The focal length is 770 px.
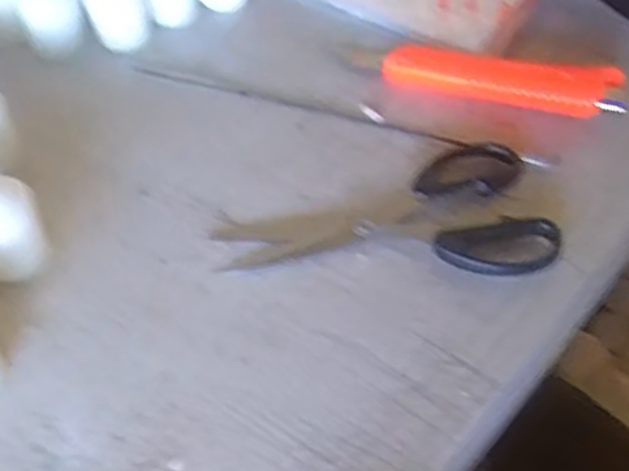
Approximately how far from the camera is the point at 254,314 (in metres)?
0.363

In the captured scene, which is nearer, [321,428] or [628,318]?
[321,428]

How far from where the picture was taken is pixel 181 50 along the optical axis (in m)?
0.494

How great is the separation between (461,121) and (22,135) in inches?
9.84

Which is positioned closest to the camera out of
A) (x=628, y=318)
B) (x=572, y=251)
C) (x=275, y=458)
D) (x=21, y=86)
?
(x=275, y=458)

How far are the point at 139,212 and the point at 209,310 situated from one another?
0.075 meters

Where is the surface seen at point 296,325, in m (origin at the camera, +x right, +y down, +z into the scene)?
(-0.008, 0.042, 0.359)

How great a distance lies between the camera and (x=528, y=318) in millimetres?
369

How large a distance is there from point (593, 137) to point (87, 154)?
0.283 m

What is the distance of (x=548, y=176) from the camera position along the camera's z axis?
0.422m

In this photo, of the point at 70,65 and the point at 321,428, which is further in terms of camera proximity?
the point at 70,65

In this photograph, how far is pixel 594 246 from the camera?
396 millimetres

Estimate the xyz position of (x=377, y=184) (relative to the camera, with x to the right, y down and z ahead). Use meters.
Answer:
(0.034, -0.028, 0.416)

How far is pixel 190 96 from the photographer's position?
46.1cm

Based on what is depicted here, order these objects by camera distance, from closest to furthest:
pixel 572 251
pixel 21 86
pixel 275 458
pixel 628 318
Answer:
pixel 275 458
pixel 572 251
pixel 21 86
pixel 628 318

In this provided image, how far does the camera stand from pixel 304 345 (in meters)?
0.352

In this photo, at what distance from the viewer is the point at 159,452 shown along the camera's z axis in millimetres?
321

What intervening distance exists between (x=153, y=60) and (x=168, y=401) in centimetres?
24.2

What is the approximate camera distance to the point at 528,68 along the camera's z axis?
0.450 m

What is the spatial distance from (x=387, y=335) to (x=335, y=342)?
2.5 cm

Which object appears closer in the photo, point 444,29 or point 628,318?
point 444,29

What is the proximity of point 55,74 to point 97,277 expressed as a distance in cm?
16.4

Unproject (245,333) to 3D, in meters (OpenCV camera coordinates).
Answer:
(-0.032, 0.045, 0.356)
